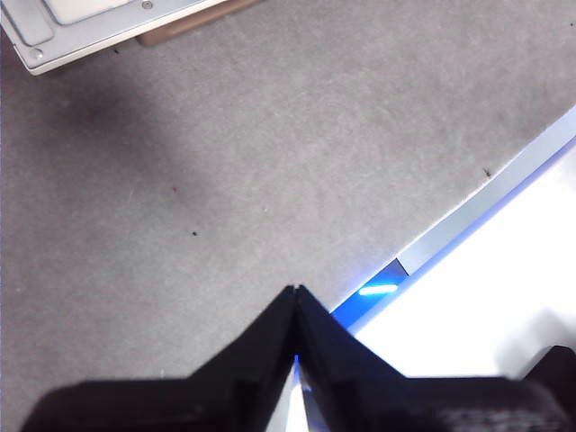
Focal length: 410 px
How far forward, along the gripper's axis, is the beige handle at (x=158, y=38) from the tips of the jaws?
242 mm
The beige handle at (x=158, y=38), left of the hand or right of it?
left
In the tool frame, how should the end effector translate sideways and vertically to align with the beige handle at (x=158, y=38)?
left by 106 mm; up by 89 mm
